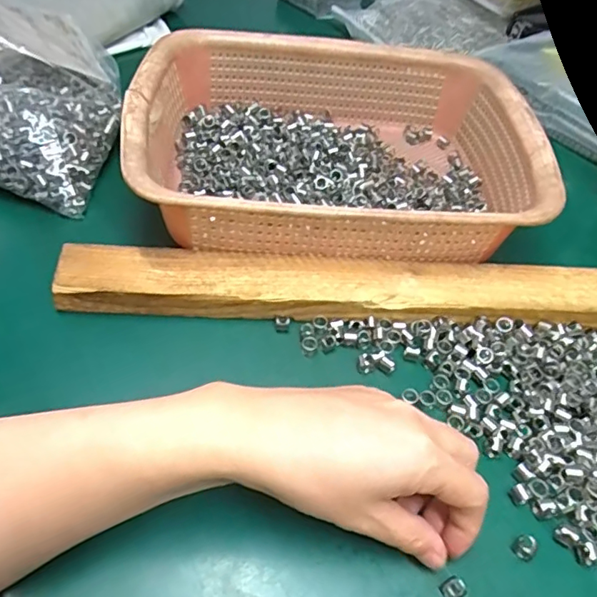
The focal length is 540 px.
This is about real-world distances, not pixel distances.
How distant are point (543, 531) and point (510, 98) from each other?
31.5 centimetres

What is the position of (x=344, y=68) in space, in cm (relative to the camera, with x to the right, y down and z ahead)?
(4.0, -19.8, 46.9)

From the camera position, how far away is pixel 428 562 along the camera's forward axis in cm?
26.5

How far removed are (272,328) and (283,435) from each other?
13.6 cm

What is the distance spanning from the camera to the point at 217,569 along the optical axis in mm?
271

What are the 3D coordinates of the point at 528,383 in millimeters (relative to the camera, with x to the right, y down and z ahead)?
(143, 53, 339)

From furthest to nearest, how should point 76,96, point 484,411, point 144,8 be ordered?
point 144,8 → point 76,96 → point 484,411

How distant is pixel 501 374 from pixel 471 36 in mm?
416

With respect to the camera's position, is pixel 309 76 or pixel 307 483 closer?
pixel 307 483

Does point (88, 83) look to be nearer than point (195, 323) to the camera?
No

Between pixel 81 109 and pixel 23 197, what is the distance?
0.085 metres

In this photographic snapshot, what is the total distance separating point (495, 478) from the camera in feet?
1.012

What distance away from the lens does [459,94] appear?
0.475m

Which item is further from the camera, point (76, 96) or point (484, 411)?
point (76, 96)

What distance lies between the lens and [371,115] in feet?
1.638

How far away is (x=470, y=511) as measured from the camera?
10.07 inches

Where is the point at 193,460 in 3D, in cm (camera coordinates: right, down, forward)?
(-4.4, 6.9, 23.0)

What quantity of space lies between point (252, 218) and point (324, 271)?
6.3 cm

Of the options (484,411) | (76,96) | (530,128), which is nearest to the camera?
(484,411)

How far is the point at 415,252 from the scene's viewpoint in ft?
1.242

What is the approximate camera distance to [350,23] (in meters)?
0.599

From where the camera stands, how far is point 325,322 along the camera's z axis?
14.32 inches

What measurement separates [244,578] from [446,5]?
0.610 meters
